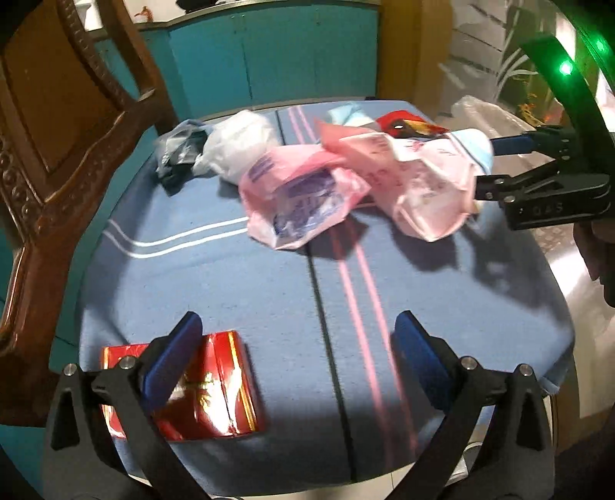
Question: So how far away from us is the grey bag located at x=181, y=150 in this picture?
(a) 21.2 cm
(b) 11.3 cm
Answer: a

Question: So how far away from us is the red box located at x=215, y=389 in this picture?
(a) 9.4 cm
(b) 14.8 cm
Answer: a

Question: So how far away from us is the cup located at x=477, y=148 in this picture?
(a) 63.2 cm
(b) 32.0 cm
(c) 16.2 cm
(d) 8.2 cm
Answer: c

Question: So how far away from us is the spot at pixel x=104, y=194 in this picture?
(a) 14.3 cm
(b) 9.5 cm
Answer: a

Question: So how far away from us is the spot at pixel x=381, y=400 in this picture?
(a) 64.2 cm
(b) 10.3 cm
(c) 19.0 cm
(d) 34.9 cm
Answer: b

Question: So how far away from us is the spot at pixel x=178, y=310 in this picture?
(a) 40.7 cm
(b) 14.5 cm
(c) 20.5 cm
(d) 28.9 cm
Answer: b

